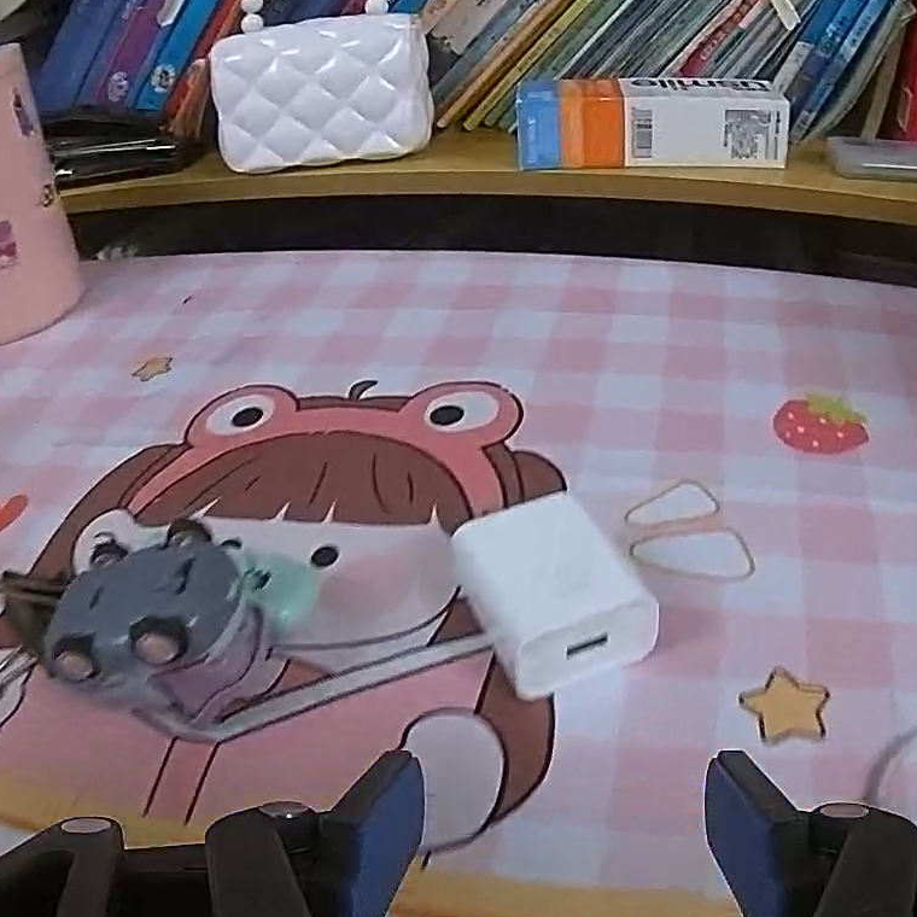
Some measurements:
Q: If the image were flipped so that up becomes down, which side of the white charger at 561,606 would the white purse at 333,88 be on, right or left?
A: left
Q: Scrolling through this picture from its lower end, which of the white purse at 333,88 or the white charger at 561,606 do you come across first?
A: the white charger
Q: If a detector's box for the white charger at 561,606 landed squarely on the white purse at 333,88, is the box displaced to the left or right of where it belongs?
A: left
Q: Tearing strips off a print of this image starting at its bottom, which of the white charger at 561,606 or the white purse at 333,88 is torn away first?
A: the white charger
